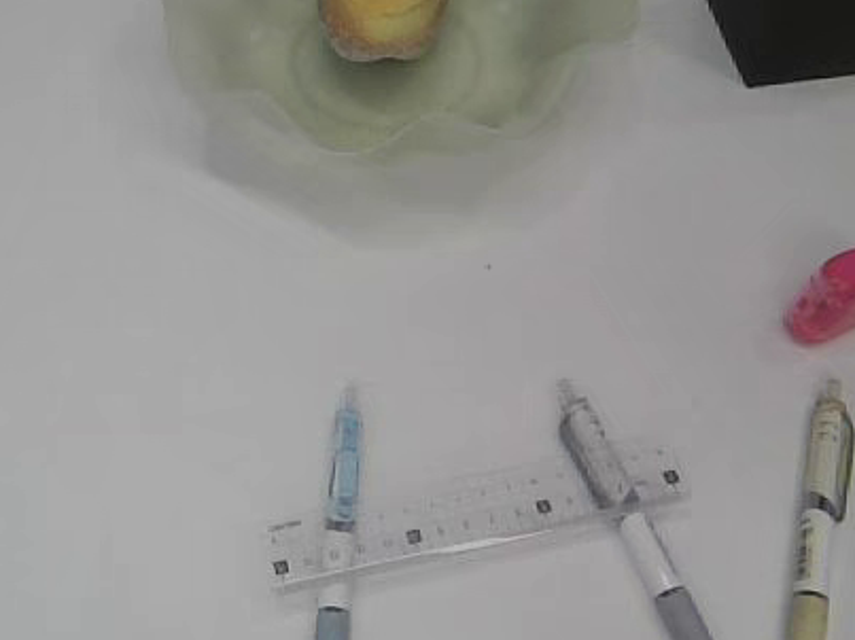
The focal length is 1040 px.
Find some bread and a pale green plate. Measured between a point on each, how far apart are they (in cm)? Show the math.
Bread: pixel (372, 24), depth ~ 45.3 cm
Pale green plate: pixel (249, 45), depth ~ 50.6 cm
Offset across the image ~ 5.8 cm
Depth offset = 50.6 - 45.3 = 5.3 cm
Distance = sqrt(offset across the image**2 + depth offset**2) = sqrt(5.8**2 + 5.3**2) = 7.9 cm
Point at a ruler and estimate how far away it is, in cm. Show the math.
Location: (533, 501)
Opposite edges: (465, 478), (480, 549)
Apparent span = sqrt((480 - 465)**2 + (549 - 478)**2) = 73 px
Actual span ~ 2.9 cm
Depth = focal length * actual span / apparent span = 1040 * 2.9 / 73 = 41.3 cm
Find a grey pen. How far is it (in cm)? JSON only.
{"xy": [599, 463], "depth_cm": 39.6}
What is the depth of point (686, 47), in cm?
51.2
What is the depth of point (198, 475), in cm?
40.8
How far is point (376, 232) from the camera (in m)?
0.463
